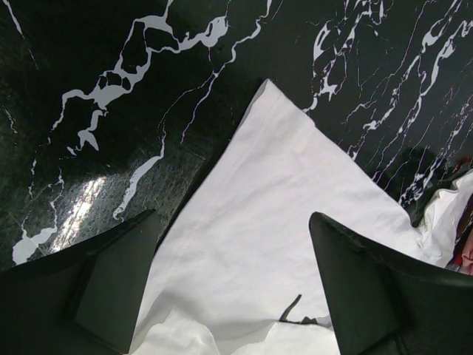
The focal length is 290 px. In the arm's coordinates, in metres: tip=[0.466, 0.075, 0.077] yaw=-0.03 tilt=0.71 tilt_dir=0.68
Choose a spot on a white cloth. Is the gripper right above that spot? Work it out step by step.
White cloth: pixel (233, 262)
Going straight down, the gripper lands at: (184, 175)
Gap right in the image ≈ 0.040 m
Gap up in the image ≈ -0.092 m
Image right, in the arm's axes = (cos(yaw), sin(yaw)) = (cos(-0.03), sin(-0.03)) = (1.000, -0.030)
Image up, in the arm's axes = (-sin(yaw), cos(yaw)) = (0.030, 1.000)
Move = gap right × image right + gap up × image up = 0.040 × (1.000, -0.030) + (-0.092) × (0.030, 1.000) = (0.037, -0.093) m
New position = tip + move = (0.466, 0.075) + (0.037, -0.093) = (0.503, -0.018) m
Length of the move = √(0.037² + (-0.093)²) = 0.100 m
Lined up (within 0.02 m)? 0.100 ≥ 0.02, so no
